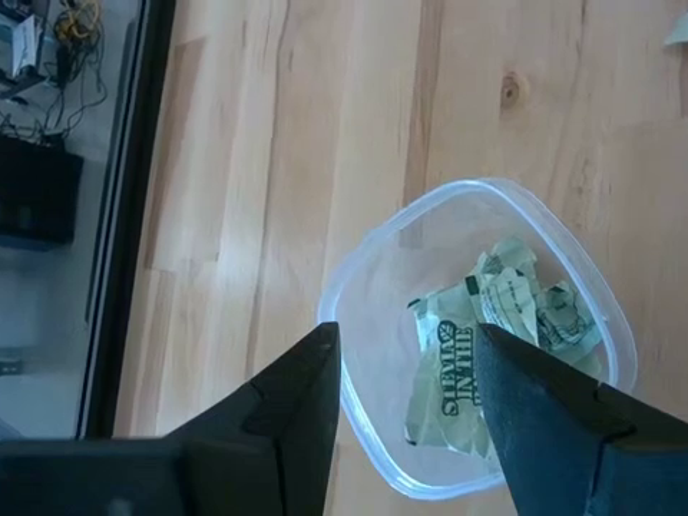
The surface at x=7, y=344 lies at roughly 2.6 meters from the camera.
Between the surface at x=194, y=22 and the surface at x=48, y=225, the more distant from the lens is the surface at x=48, y=225.
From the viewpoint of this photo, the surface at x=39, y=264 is 2.5 meters away.
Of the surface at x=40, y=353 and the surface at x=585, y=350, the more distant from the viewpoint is the surface at x=40, y=353.
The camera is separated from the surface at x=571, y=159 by 0.2 meters.
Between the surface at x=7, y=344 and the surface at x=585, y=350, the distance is 3.2 meters.
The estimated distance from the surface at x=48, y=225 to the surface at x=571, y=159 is 2.6 meters.
